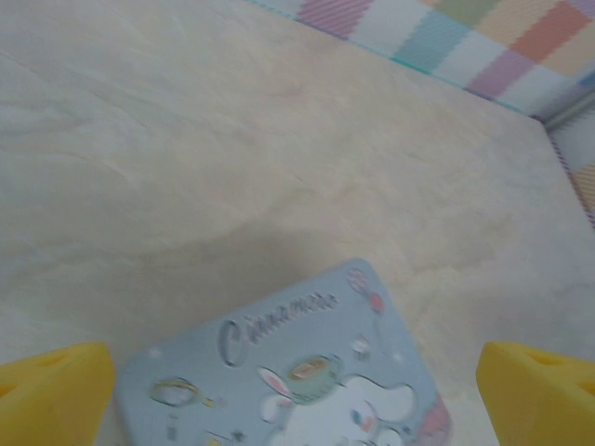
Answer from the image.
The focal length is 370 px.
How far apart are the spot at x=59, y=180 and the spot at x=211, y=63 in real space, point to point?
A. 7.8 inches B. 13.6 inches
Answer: A. 7.8 inches
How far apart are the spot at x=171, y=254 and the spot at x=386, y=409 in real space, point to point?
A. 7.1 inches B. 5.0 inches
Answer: A. 7.1 inches
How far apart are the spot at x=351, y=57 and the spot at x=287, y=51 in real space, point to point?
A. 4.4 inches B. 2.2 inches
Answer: A. 4.4 inches
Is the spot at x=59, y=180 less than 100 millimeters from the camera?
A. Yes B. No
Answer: B. No
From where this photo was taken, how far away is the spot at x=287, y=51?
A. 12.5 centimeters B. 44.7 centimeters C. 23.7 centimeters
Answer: B. 44.7 centimeters
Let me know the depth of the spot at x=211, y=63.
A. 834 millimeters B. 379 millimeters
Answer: B. 379 millimeters
